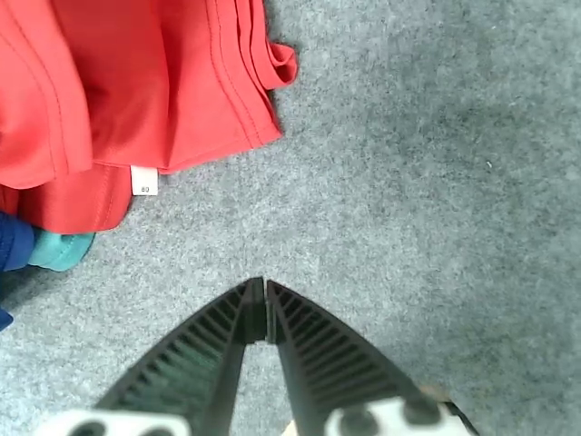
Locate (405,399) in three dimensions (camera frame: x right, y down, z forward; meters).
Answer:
(0.022, 0.033, 0.076)

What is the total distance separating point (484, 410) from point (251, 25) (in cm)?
25.0

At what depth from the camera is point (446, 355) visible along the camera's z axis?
23.8 centimetres

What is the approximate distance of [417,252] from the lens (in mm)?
233

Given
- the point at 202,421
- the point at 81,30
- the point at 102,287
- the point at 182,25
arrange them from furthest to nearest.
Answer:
1. the point at 102,287
2. the point at 182,25
3. the point at 81,30
4. the point at 202,421

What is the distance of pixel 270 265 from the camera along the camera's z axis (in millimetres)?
242

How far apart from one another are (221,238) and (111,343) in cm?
10.0

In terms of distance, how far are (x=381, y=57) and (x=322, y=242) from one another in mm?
106

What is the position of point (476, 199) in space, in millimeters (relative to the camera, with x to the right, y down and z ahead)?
(104, -11, 227)

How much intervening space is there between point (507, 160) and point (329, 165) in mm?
95

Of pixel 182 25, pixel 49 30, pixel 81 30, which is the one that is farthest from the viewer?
pixel 182 25

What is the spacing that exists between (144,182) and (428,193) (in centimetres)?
15.7

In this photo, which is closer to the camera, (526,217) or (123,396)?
(123,396)

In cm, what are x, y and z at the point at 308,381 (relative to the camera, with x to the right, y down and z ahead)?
(0.4, 3.3, 8.3)

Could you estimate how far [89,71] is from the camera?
0.592 ft

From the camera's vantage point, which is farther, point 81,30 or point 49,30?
point 81,30

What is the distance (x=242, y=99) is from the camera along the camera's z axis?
21.6 centimetres

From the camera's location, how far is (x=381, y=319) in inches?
9.34

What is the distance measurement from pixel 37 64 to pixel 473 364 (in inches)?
10.03

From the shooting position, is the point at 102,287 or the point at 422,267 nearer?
the point at 422,267

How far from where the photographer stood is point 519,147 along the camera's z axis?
22.2 centimetres

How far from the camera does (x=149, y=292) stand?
0.25 meters

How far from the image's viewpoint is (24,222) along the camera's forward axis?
0.21 metres
